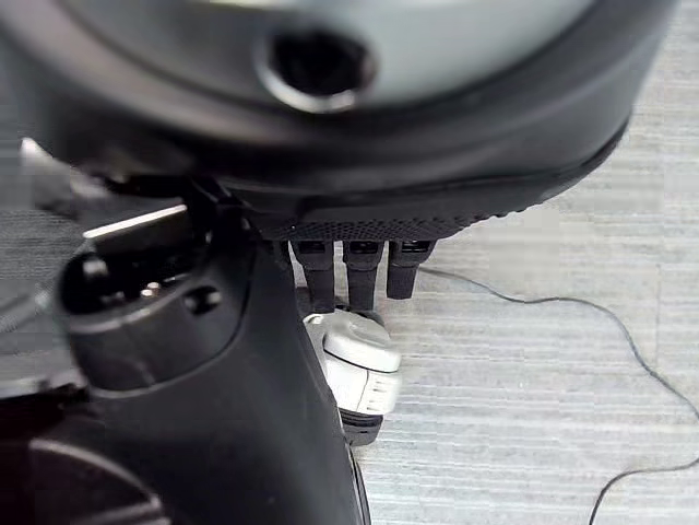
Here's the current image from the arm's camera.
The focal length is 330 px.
Looking at this photo, what's the depth of pixel column 429, row 427? Answer in cm.
Answer: Roughly 58.5 centimeters.
Pixel column 625, row 400 and pixel column 260, row 212: which is further from the camera?
Answer: Pixel column 625, row 400, by depth.
From this vantage point, how far off is pixel column 626, row 245? Answer in cm.
Answer: I'd say 59.2 centimeters.
How much distance separates the camera from pixel column 623, row 386? Answer in cm.
Answer: Looks like 58.0 centimeters.
Which of these is closer to the viewer: pixel column 624, row 365 or pixel column 394, row 191?
Answer: The nearer one is pixel column 394, row 191.
How long would a straight line from pixel column 623, row 386 to pixel column 626, row 245 be? Answer in cm.
Answer: About 25.0 centimeters.
